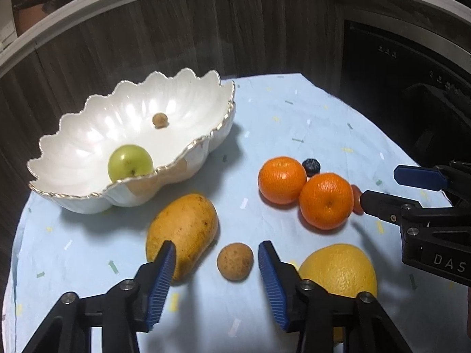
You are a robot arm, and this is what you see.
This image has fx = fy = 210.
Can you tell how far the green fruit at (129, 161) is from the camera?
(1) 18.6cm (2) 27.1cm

(1) 18.6cm

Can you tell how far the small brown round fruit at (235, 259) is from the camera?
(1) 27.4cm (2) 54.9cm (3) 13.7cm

(3) 13.7cm

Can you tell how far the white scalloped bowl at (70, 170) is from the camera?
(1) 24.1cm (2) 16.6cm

(1) 24.1cm

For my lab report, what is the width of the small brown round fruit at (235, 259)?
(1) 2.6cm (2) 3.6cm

(1) 2.6cm

